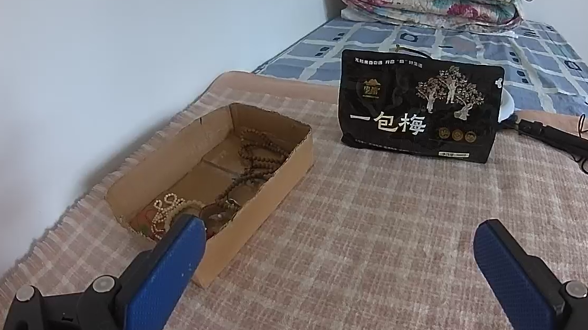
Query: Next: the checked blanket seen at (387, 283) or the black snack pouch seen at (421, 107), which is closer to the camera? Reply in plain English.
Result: In this photo, of the checked blanket seen at (387, 283) and the black snack pouch seen at (421, 107), the one closer to the camera is the checked blanket.
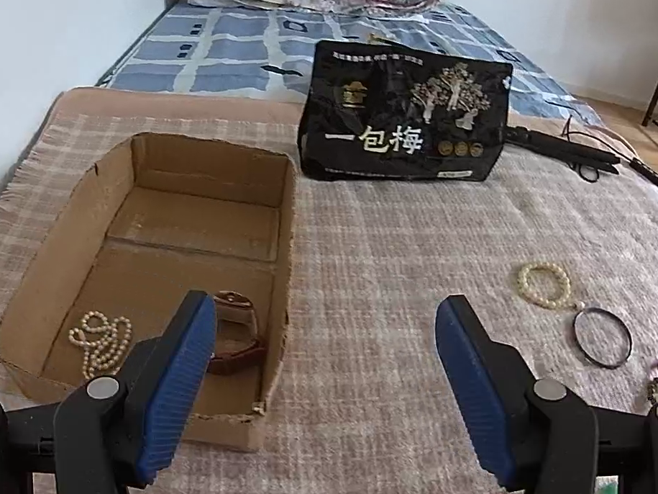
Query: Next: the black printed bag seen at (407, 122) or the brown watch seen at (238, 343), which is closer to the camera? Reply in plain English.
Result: In this photo, of the black printed bag seen at (407, 122) and the brown watch seen at (238, 343), the one closer to the camera is the brown watch.
